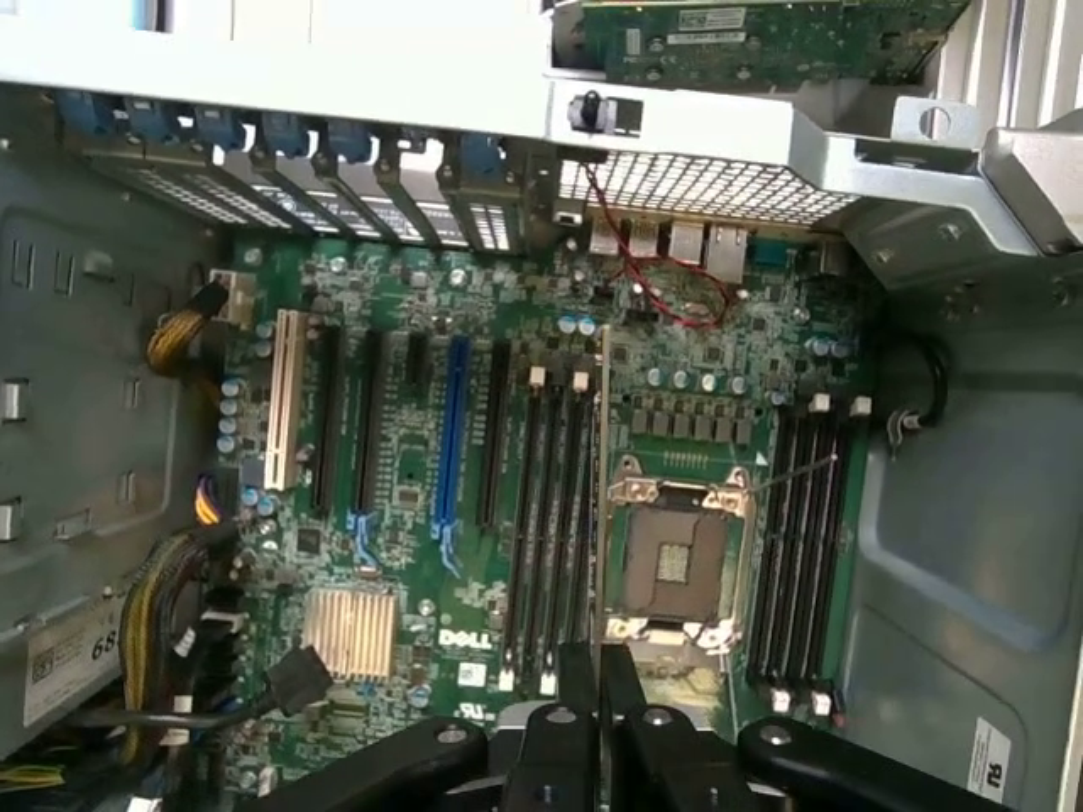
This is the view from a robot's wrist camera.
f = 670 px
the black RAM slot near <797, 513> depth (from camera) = 0.333 metres
